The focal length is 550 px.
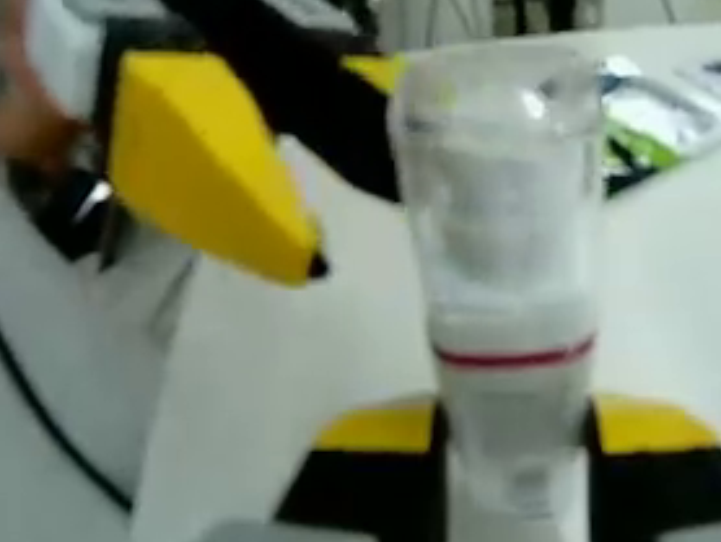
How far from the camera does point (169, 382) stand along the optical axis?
204 mm

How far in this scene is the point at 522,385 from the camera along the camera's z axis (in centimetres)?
9.1

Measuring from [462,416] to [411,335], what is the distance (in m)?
0.10

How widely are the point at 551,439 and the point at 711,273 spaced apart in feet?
0.43

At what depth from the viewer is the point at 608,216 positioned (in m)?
0.22

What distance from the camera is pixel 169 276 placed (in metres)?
0.46

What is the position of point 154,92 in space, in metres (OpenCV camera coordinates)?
(-0.036, -0.027, 0.083)

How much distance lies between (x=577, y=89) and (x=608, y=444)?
0.198 ft

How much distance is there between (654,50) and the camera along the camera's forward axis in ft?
1.09

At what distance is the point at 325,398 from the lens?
186 millimetres

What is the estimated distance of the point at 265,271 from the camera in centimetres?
8.4

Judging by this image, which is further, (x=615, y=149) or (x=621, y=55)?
(x=621, y=55)

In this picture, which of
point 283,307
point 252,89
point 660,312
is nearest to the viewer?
point 252,89

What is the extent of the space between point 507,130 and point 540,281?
2.3 centimetres

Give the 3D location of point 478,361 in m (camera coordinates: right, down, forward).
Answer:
(0.019, 0.016, 0.091)

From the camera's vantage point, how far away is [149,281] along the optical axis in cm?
45.1

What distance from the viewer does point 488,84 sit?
7.1cm

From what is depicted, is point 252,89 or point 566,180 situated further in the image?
point 252,89

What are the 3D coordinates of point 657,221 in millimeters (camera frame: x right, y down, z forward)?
(127, -18, 209)

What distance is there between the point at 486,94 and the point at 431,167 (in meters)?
0.01

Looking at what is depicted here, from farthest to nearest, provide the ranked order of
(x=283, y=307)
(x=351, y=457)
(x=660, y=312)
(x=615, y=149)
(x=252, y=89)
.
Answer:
(x=615, y=149), (x=283, y=307), (x=660, y=312), (x=252, y=89), (x=351, y=457)

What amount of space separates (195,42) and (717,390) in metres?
0.18

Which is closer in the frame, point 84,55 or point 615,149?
point 84,55
